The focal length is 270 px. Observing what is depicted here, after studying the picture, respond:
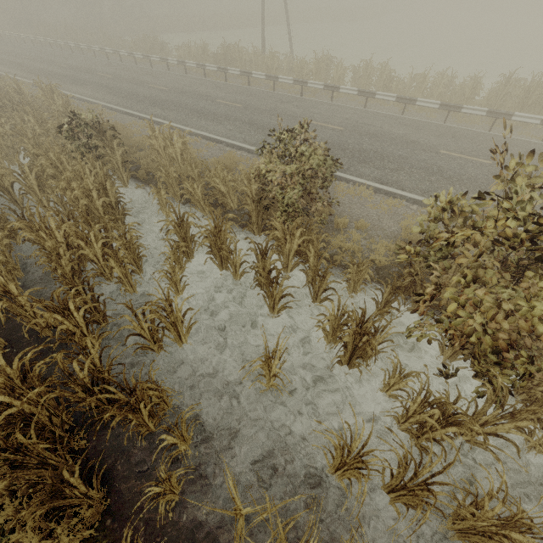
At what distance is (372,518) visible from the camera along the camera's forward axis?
386 cm

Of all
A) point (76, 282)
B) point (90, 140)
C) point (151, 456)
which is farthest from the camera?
point (90, 140)

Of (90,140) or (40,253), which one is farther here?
(90,140)

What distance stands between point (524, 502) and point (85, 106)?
22.4 metres

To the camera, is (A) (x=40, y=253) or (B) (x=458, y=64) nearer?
(A) (x=40, y=253)

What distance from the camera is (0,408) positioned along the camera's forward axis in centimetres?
394

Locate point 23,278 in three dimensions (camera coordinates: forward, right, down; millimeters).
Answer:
(6871, -6281, 183)

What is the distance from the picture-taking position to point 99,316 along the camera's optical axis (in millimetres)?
5449

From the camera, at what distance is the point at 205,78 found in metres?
19.1

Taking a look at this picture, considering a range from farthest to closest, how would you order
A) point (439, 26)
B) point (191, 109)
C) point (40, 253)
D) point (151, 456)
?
point (439, 26) → point (191, 109) → point (40, 253) → point (151, 456)

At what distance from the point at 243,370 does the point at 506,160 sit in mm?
11976

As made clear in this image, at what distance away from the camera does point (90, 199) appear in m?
7.06

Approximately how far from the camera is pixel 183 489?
4027 millimetres

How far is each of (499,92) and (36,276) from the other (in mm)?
20213

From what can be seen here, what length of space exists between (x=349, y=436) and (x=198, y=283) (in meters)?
4.61

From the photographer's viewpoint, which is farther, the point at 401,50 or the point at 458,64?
the point at 401,50

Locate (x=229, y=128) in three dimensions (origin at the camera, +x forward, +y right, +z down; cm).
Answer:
(1248, -193, -657)

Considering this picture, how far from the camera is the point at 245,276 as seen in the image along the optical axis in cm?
707

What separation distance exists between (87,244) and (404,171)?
9886 mm
